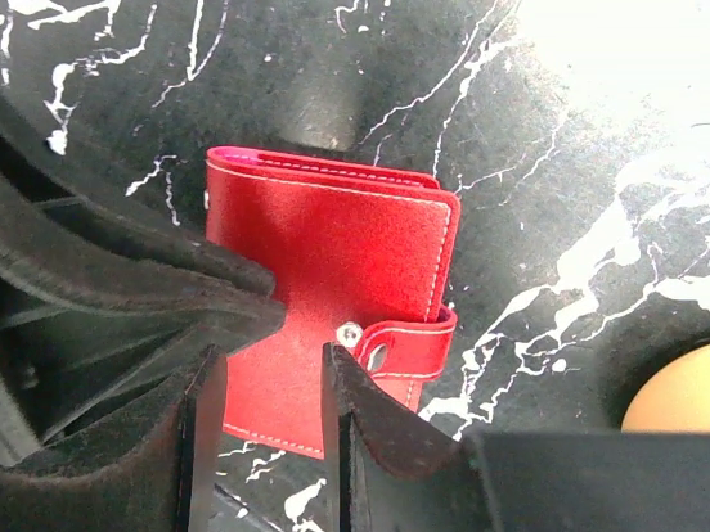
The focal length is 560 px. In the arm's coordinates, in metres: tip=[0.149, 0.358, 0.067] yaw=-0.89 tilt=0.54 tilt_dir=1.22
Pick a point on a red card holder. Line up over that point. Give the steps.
Red card holder: pixel (345, 226)
Going straight down, the gripper lands at: (318, 283)
Gap right in the image ~ 0.012 m
Gap up in the image ~ 0.026 m
Image right, in the arm's axes = (cos(yaw), sin(yaw)) = (cos(-0.89), sin(-0.89)) = (0.629, -0.777)
Image up, in the arm's axes = (-sin(yaw), cos(yaw)) = (0.777, 0.629)
Move = gap right * image right + gap up * image up = 0.012 * (0.629, -0.777) + 0.026 * (0.777, 0.629) = (0.028, 0.007) m
Target = tip + move = (0.149, 0.358) + (0.028, 0.007) = (0.177, 0.365) m
Length of the move = sqrt(0.028**2 + 0.007**2) = 0.029 m
Lined up to begin with (within 0.02 m)? 0.029 >= 0.02, so no
